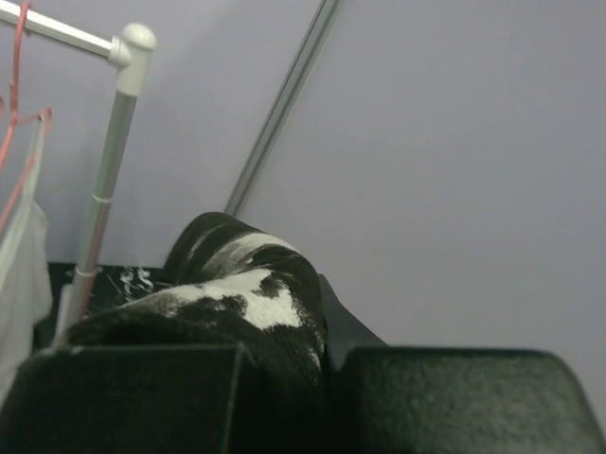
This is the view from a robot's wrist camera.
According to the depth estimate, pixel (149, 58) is 35.6 centimeters from the camera.
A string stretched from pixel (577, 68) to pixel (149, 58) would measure 42.3 centimeters.
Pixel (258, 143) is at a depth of 78.4 centimeters.
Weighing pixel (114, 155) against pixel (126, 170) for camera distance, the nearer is pixel (114, 155).
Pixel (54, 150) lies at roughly 63.8 centimeters from the camera.
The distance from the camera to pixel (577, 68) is 36.7 centimeters.
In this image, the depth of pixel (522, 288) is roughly 37.7 centimeters.
